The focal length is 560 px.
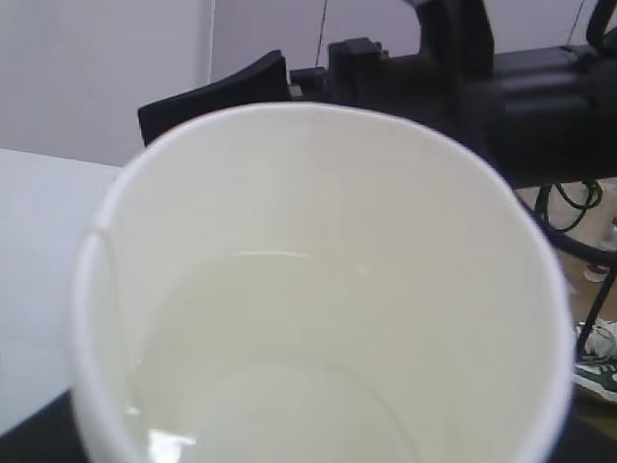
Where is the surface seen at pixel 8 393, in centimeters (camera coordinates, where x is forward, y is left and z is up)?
(28.3, 15.1, -8.1)

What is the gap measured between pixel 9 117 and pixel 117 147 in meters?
0.399

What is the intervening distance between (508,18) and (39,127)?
1610 mm

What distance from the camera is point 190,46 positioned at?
1.614m

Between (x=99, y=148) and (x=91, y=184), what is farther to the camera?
(x=99, y=148)

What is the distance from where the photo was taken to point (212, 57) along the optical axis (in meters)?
2.070

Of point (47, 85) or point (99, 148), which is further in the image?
point (99, 148)

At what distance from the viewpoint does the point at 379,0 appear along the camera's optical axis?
6.443 feet

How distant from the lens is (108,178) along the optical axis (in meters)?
0.490

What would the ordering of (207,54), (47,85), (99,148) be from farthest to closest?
(207,54) → (99,148) → (47,85)

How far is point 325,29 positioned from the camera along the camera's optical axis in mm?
2035

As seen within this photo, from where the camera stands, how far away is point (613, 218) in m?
2.205

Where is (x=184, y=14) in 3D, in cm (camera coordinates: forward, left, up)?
(153.5, 34.4, 60.6)

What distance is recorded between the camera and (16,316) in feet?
1.076

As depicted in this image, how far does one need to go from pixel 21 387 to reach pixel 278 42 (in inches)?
75.68

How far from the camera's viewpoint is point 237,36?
2.039 meters

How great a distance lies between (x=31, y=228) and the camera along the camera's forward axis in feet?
1.337

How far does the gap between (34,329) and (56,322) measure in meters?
0.012

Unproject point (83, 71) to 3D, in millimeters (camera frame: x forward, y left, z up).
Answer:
(976, 399, 285)

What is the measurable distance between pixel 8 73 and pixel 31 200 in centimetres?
41.7

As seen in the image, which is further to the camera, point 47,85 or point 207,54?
point 207,54

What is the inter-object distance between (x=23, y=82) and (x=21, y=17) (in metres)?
0.089

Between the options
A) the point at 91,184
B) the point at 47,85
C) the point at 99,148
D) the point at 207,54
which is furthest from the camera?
the point at 207,54
